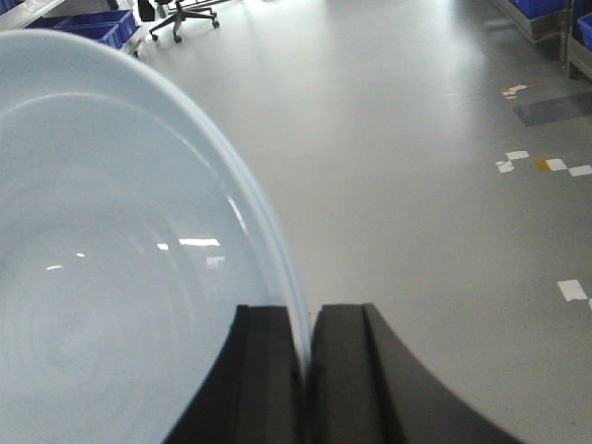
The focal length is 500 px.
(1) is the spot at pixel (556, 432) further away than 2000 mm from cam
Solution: No.
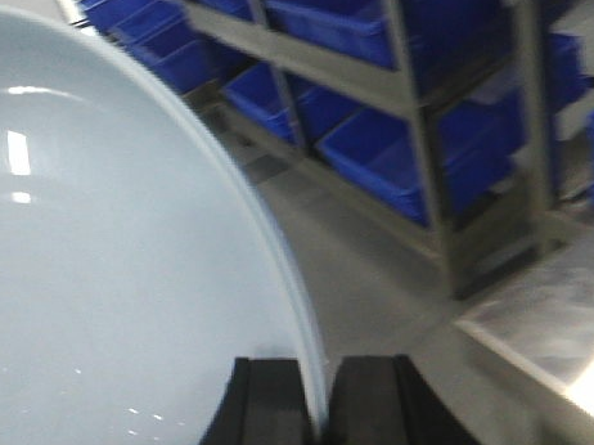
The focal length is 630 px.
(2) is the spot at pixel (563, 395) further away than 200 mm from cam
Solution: Yes.
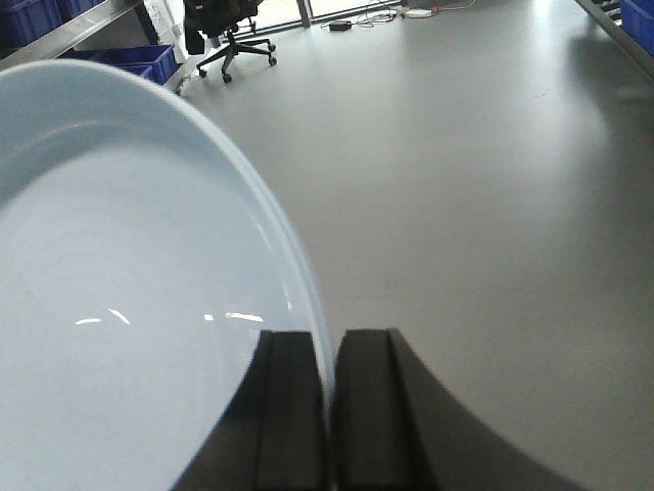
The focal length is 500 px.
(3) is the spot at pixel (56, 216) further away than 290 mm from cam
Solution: No.
